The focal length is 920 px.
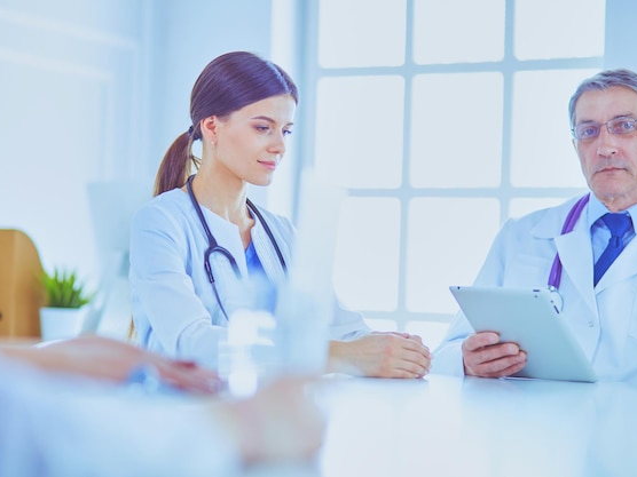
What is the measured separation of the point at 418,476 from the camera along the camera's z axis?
67 cm

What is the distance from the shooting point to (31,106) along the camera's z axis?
4031 mm

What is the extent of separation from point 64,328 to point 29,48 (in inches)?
49.3

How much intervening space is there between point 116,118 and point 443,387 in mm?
3170

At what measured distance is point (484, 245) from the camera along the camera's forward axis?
4.20m

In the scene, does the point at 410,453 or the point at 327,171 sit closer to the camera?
the point at 410,453

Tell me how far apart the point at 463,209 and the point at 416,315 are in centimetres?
54

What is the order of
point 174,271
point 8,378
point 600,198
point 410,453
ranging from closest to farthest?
point 8,378 < point 410,453 < point 174,271 < point 600,198

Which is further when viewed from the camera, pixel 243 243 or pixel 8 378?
pixel 243 243

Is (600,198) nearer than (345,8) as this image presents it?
Yes

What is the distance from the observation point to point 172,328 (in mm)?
1738

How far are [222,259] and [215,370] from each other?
1444 mm

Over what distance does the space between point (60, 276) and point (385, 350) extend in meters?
2.55

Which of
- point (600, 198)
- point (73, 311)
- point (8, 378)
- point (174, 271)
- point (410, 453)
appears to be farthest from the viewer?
point (73, 311)

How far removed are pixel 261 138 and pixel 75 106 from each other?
2387 mm

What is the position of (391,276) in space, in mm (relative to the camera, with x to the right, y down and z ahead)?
(344, 179, 4334)

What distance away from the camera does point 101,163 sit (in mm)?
4396

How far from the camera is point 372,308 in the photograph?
435 centimetres

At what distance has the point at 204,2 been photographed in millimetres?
4407

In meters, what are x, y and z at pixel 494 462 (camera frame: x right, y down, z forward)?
(0.15, 0.19, 0.77)

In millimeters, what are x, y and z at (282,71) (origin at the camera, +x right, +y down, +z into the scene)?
(-84, -389, 2128)

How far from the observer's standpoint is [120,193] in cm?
348

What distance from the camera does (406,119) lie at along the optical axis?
4.34 m
